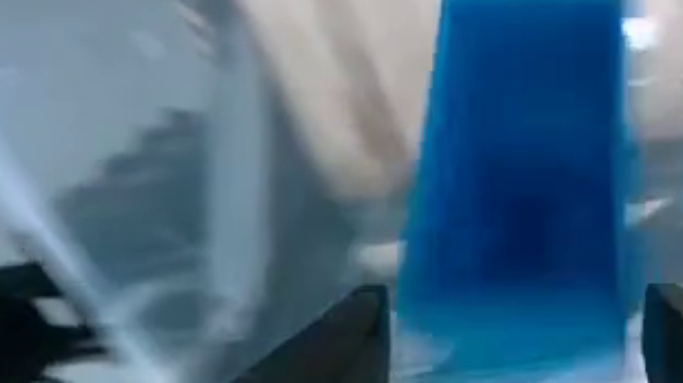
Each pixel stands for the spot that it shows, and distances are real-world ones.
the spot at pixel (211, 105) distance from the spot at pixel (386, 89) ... 90 millimetres
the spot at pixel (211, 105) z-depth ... 374 millimetres
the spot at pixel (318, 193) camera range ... 384 millimetres
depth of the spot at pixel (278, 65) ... 360 millimetres
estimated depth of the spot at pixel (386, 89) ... 346 millimetres
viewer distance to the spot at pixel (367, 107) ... 355 millimetres
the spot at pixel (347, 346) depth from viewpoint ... 83 millimetres
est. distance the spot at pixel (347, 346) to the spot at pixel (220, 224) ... 270 millimetres
